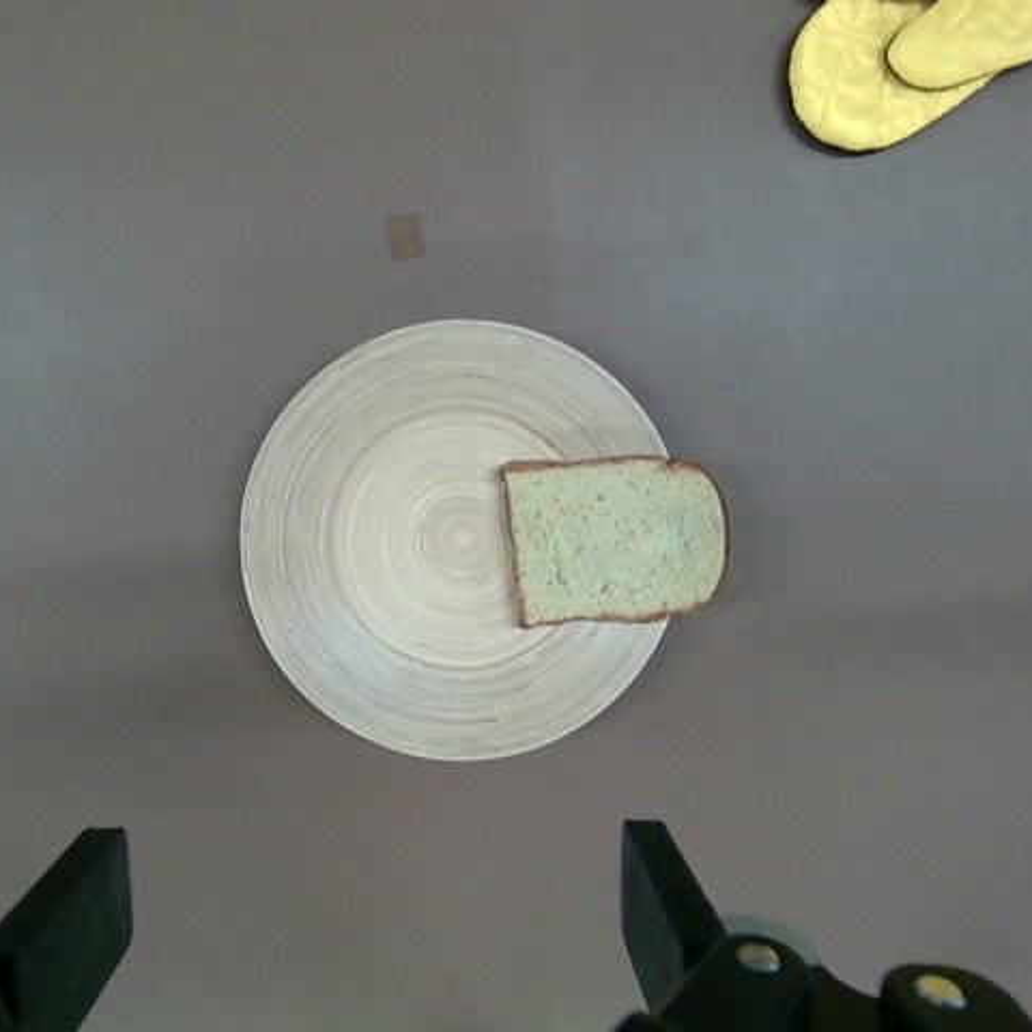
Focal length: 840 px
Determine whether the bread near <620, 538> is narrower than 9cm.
no
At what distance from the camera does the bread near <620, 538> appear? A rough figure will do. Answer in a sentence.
The bread near <620, 538> is at a depth of 55cm.
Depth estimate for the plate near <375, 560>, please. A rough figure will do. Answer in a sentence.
The distance from the camera to the plate near <375, 560> is 59cm.
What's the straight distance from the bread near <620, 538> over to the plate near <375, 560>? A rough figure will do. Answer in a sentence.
The vector from the bread near <620, 538> to the plate near <375, 560> has a length of 17cm.
